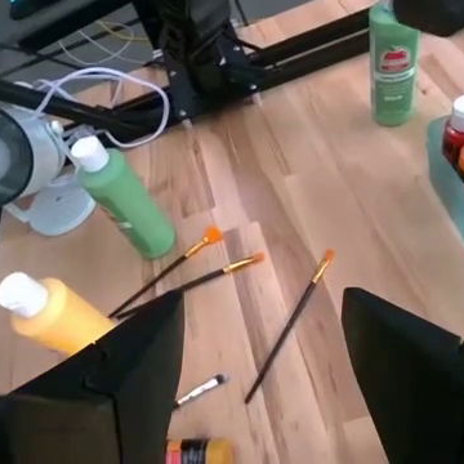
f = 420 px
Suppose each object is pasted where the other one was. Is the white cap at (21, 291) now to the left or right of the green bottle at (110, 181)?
Right.

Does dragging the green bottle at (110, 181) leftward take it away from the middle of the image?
Yes.

